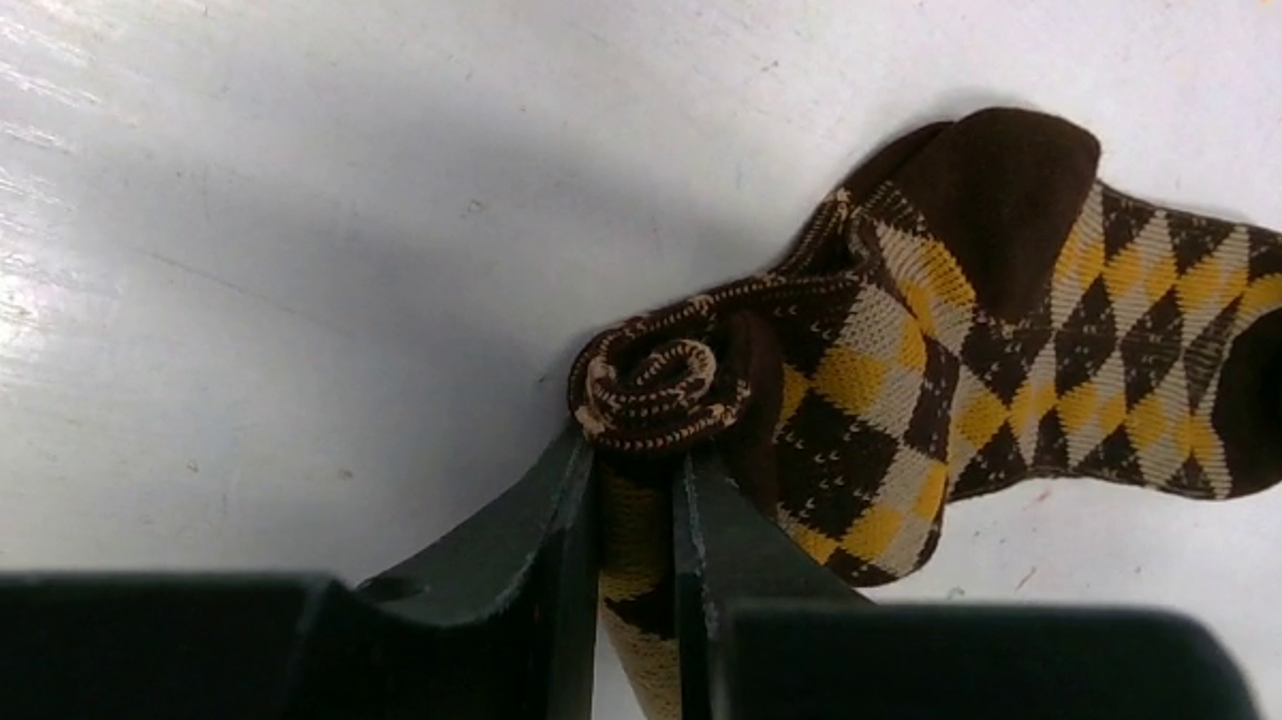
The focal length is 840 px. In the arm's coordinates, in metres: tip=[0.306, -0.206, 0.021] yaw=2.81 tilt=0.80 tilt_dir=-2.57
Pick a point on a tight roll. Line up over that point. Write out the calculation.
Tight roll: at (659, 385)
Going straight down, the gripper lands at: (612, 414)
Error right in the picture ≈ -0.001 m
Error up in the picture ≈ 0.012 m
Picture right, in the arm's axes = (cos(yaw), sin(yaw)) = (cos(2.81), sin(2.81)) = (-0.946, 0.326)
Picture up, in the arm's axes = (-sin(yaw), cos(yaw)) = (-0.326, -0.946)
Move = error right * picture right + error up * picture up = -0.001 * (-0.946, 0.326) + 0.012 * (-0.326, -0.946) = (-0.003, -0.012) m
New position = tip + move = (0.306, -0.206) + (-0.003, -0.012) = (0.303, -0.218) m
Distance to move = sqrt((-0.003)^2 + (-0.012)^2) = 0.012 m
Lined up before moving (within 0.02 m)? 0.012 < 0.02, so yes
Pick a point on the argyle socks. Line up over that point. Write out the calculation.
Argyle socks: at (1001, 353)
Going straight down, the gripper lands at: (612, 414)
Error right in the picture ≈ 0.089 m
Error up in the picture ≈ 0.004 m
Picture right, in the arm's axes = (cos(yaw), sin(yaw)) = (cos(2.81), sin(2.81)) = (-0.946, 0.326)
Picture up, in the arm's axes = (-sin(yaw), cos(yaw)) = (-0.326, -0.946)
Move = error right * picture right + error up * picture up = 0.089 * (-0.946, 0.326) + 0.004 * (-0.326, -0.946) = (-0.085, 0.025) m
New position = tip + move = (0.306, -0.206) + (-0.085, 0.025) = (0.221, -0.181) m
Distance to move = sqrt((-0.085)^2 + 0.025^2) = 0.089 m
Lined up before moving (within 0.02 m)? 0.089 >= 0.02, so no
